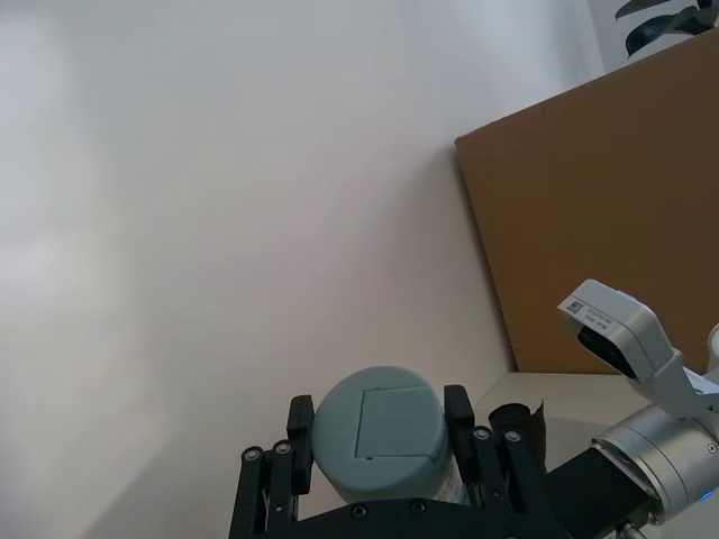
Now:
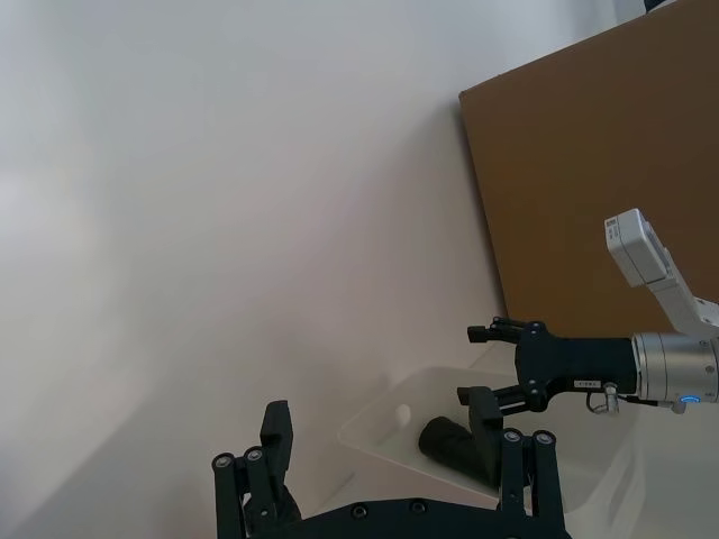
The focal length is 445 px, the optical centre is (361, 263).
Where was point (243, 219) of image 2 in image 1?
[252, 266]
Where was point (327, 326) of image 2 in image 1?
[333, 367]
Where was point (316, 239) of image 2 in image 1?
[321, 283]
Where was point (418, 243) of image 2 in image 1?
[420, 283]
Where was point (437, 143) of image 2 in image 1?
[436, 186]
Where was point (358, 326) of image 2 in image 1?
[364, 366]
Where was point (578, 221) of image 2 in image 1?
[574, 259]
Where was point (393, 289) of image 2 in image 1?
[397, 328]
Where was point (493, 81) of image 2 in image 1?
[488, 128]
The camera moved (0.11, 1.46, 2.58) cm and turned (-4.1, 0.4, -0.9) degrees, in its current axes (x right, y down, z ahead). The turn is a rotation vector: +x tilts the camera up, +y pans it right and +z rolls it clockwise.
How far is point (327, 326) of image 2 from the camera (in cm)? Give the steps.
Match in image 1: (333, 367)
Lens distortion: small
With the camera's turn undone = (333, 367) rotated by (4.1, -0.4, 0.9) degrees = (329, 333)
Disparity in y = 333 - 326 = 7 px, too small to triangulate
Depth ~ 62.1 cm
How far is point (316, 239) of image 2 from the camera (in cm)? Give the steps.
Match in image 1: (321, 283)
Lens distortion: small
With the camera's turn undone = (321, 283) rotated by (4.1, -0.4, 0.9) degrees = (318, 250)
Disparity in y = 250 - 239 = 11 px
Pixels from centre = 250 - 263 = -13 px
Depth = (focal length * move down - pixels from centre * move ahead) / disparity = (445 * 1.46 - (-13) * 2.58) / 11 = (649.7 - (-33.54)) / 11 = 683.24 / 11 = 62.1 cm
